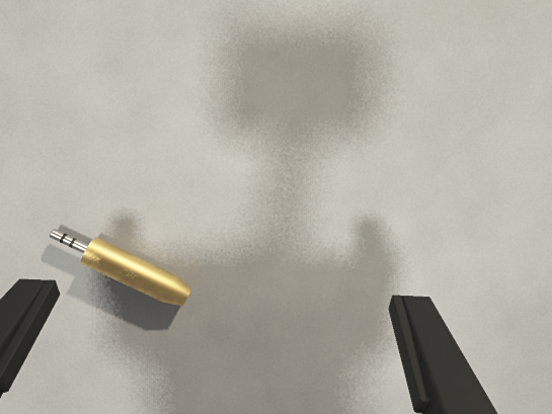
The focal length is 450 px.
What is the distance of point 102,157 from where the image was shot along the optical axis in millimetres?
157

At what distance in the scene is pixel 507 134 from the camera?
0.174 meters

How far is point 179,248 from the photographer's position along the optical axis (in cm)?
16.4

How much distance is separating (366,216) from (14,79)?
13.5 centimetres

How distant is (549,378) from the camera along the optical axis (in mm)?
188

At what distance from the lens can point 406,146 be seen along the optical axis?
0.556 ft

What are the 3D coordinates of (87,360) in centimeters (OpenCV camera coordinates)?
(-7.0, 5.7, 16.5)

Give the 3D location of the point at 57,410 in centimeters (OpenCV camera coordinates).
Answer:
(-8.1, 7.6, 16.6)

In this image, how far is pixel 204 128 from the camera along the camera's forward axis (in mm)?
160

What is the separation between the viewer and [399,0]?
0.163 meters

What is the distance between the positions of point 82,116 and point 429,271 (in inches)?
5.56

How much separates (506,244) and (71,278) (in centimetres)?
16.5

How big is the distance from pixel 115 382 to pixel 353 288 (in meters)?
0.096

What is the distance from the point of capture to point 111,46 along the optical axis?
0.153 meters
